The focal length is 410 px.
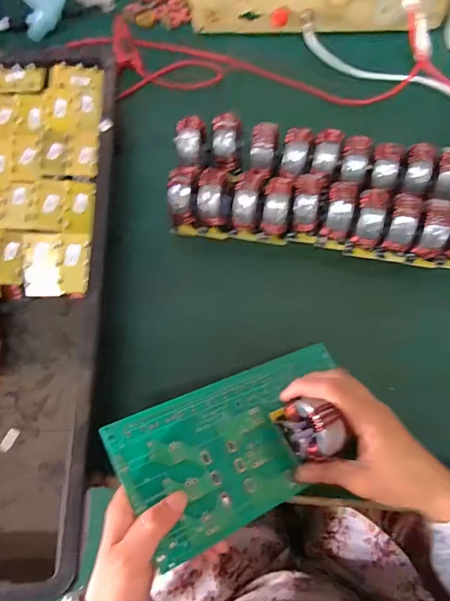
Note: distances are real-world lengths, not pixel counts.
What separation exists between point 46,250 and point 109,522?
0.257m

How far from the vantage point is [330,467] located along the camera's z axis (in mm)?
315

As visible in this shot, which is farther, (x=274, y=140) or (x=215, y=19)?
(x=215, y=19)

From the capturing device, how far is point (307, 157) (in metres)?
0.449

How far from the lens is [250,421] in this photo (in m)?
0.342

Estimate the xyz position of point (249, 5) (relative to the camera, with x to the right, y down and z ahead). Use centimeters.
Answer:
(3.2, -36.4, 56.8)

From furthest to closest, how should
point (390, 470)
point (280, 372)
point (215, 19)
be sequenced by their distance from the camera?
1. point (215, 19)
2. point (280, 372)
3. point (390, 470)

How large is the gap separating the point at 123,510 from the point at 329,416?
0.169 metres

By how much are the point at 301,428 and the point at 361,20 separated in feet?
1.730

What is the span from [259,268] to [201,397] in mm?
241

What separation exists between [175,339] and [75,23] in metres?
0.460

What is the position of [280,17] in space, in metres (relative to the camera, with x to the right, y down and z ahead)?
(0.071, -0.351, 0.567)

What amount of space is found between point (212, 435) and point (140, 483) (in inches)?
2.70

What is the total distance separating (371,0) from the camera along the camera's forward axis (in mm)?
545

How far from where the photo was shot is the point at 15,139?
1.531 ft

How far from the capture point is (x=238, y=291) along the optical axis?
0.545 meters

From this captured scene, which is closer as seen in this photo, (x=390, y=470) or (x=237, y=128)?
(x=390, y=470)

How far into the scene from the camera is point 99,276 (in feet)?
1.260

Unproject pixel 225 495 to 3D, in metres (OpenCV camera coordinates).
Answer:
(0.001, 0.157, 0.303)

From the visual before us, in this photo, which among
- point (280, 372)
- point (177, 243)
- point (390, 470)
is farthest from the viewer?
point (177, 243)

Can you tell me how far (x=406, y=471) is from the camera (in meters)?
0.297

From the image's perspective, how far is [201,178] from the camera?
0.440 m

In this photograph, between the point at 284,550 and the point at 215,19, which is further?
the point at 215,19
